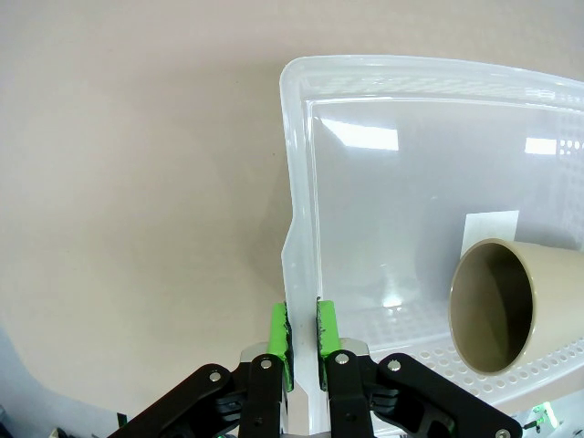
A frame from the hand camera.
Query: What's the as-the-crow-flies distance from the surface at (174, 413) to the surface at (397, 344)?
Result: 20.6 centimetres
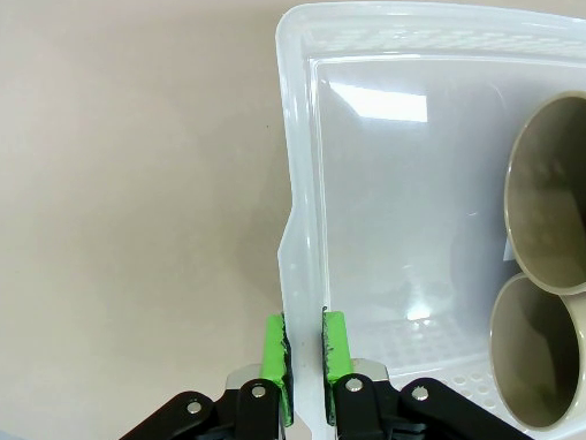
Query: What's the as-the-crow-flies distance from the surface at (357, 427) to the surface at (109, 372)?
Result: 26.8 centimetres
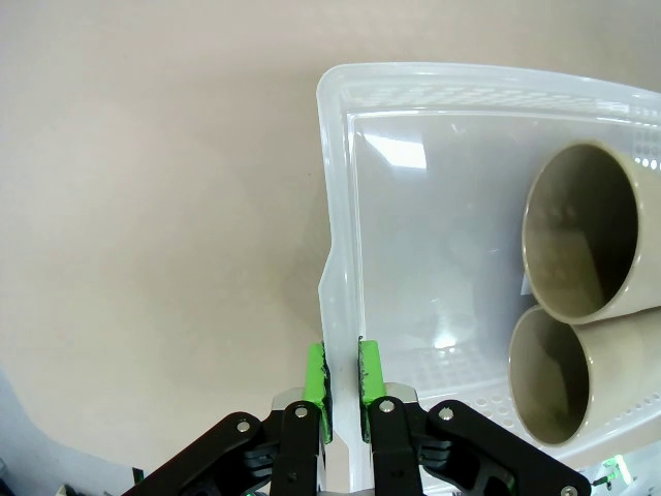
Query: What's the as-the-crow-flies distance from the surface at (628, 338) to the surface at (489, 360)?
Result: 11.1 centimetres
